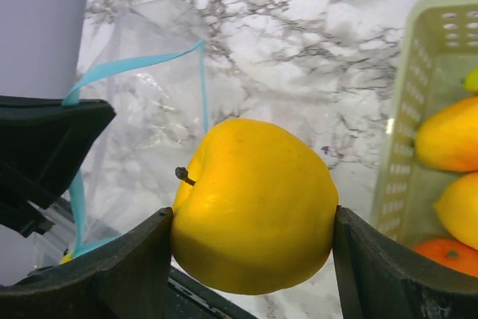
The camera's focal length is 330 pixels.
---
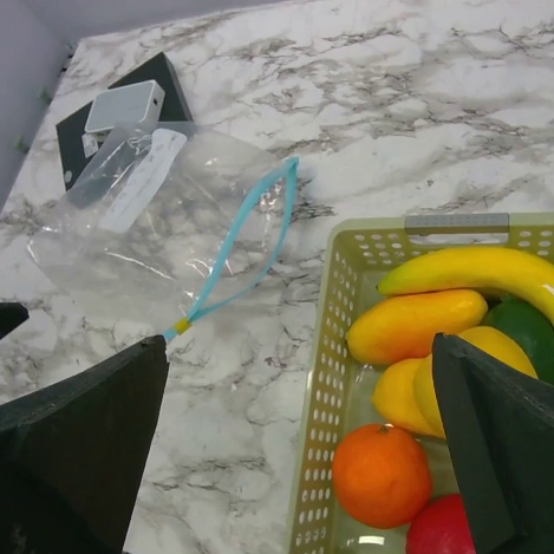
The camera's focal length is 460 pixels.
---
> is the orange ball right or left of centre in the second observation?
right
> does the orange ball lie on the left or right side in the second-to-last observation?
right
